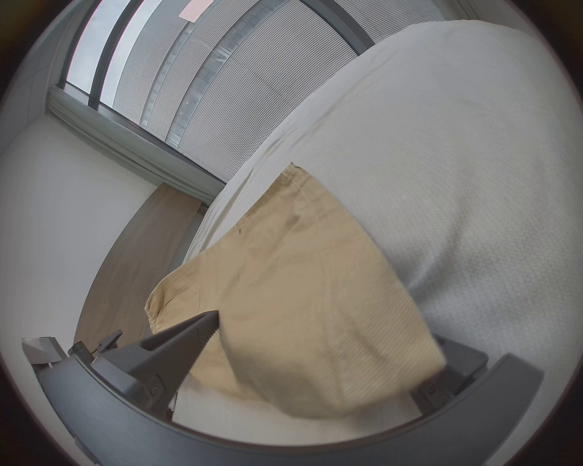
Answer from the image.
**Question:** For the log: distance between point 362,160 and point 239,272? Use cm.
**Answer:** 16.8 cm

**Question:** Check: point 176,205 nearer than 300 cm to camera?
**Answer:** yes

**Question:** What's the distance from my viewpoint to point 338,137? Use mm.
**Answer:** 181 mm

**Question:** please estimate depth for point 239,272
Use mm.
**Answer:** 168 mm

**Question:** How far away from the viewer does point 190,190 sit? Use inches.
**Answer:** 44.5 in

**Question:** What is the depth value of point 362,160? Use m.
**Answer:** 0.127 m

